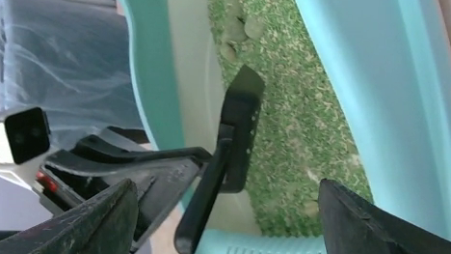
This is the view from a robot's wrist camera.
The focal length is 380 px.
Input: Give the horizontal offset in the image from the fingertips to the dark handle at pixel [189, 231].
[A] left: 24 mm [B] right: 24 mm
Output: A
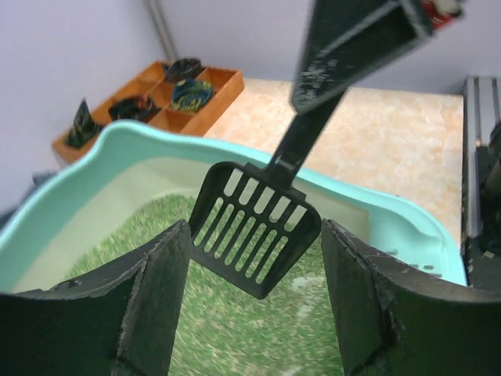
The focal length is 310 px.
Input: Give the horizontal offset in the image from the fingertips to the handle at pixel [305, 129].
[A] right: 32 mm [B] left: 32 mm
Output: A
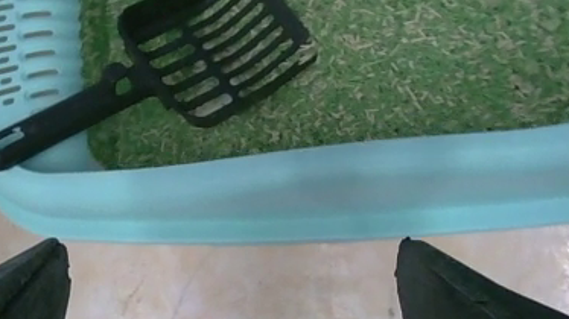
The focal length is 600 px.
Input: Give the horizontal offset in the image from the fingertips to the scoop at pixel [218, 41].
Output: left: 19 mm
